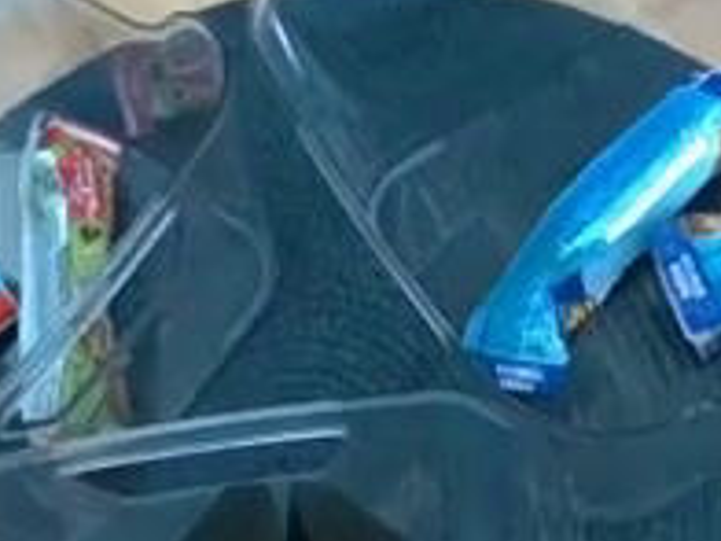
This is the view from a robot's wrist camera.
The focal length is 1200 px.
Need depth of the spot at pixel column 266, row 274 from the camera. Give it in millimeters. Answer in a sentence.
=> The spot at pixel column 266, row 274 sits 412 mm from the camera.
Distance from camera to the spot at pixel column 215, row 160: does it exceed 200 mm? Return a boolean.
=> true
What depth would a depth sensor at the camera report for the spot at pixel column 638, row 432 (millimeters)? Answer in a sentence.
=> In this image, the depth of the spot at pixel column 638, row 432 is roughly 358 mm.
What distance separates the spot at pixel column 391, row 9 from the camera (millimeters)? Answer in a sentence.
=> The z-distance from the camera to the spot at pixel column 391, row 9 is 457 mm.
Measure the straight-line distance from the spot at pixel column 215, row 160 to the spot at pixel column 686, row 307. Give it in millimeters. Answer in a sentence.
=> A straight line from the spot at pixel column 215, row 160 to the spot at pixel column 686, row 307 would be 170 mm long.
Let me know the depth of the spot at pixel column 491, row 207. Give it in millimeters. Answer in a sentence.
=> Looking through the camera, the spot at pixel column 491, row 207 is about 408 mm away.
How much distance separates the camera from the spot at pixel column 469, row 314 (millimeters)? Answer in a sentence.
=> Along the camera's viewing axis, the spot at pixel column 469, row 314 is 389 mm out.
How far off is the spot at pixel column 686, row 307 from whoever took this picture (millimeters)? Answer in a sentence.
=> The spot at pixel column 686, row 307 has a depth from the camera of 363 mm.
